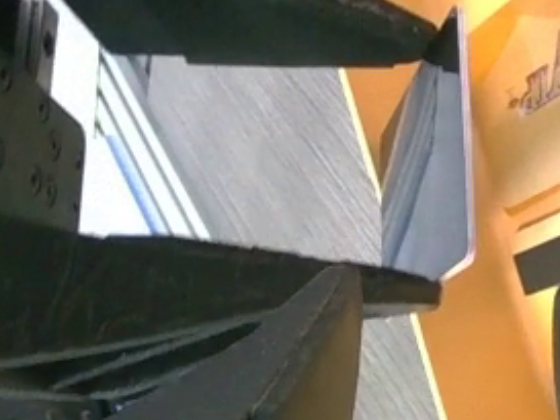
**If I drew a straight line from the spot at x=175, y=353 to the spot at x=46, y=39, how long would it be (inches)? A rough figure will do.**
Approximately 3in.

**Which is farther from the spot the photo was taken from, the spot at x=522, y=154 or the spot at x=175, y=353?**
Farther: the spot at x=522, y=154

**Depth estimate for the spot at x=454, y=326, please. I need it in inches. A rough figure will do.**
It's about 10in away.

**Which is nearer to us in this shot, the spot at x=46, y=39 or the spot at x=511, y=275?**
the spot at x=46, y=39

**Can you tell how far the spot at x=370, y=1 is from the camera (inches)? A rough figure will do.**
Approximately 7in.

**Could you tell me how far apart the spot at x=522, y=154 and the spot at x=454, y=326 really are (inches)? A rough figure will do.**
approx 2in

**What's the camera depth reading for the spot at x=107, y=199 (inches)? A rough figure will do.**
It's roughly 28in from the lens.

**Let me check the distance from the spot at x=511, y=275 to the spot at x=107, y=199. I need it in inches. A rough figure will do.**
The distance is about 19in.

